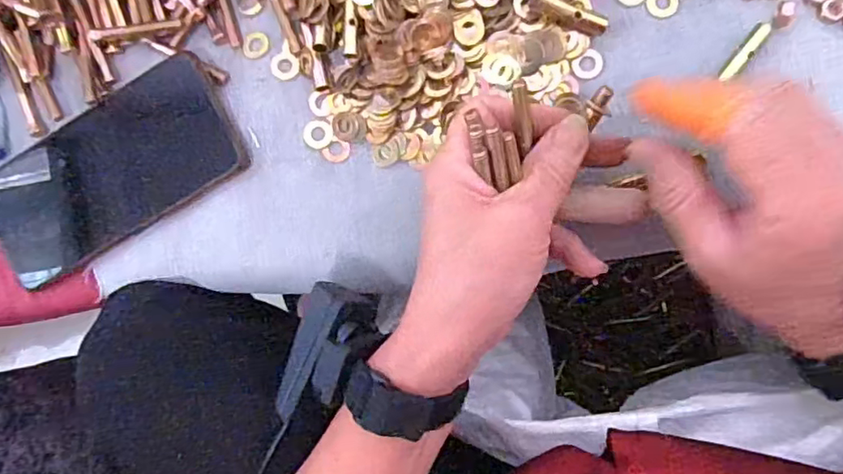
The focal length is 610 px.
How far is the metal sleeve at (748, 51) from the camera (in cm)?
31.9
